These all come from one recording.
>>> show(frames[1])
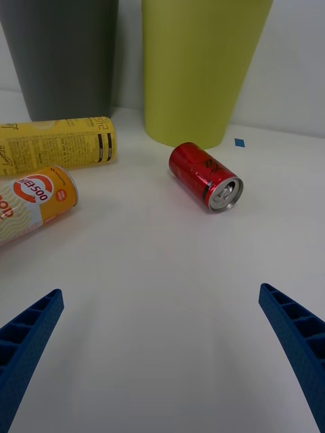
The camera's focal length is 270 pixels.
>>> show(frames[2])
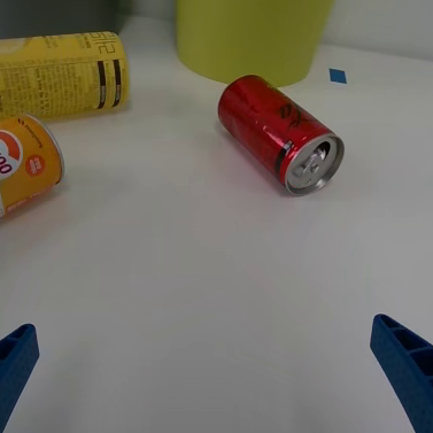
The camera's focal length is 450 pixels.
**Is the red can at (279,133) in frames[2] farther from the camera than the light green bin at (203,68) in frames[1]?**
no

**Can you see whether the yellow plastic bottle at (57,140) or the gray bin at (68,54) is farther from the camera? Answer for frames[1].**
gray bin

